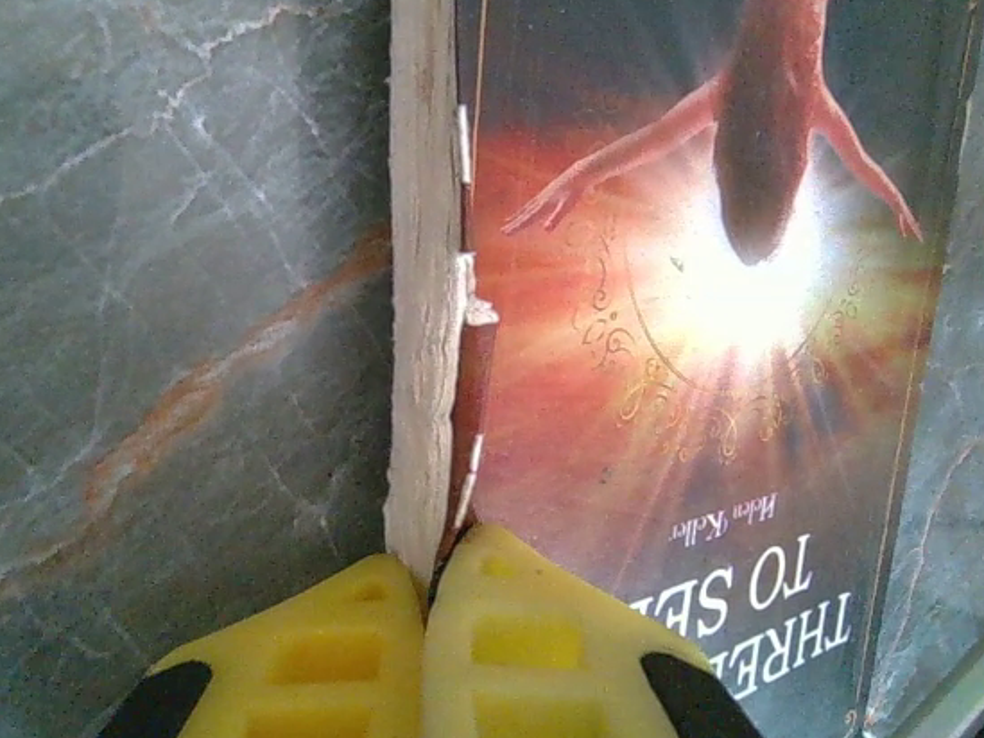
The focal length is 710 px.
Operator: What translation, sideways and vertical only, points the jaws at the book at (696,332)?
[A] 43 millimeters right, 21 millimeters down [B] 43 millimeters right, 21 millimeters up [C] 43 millimeters left, 21 millimeters up [D] 43 millimeters left, 21 millimeters down
Robot: [B]
Operator: With 60 millimeters more along my pointing direction, would I still be short of the book at (696,332)?
[A] No [B] Yes
Robot: [A]
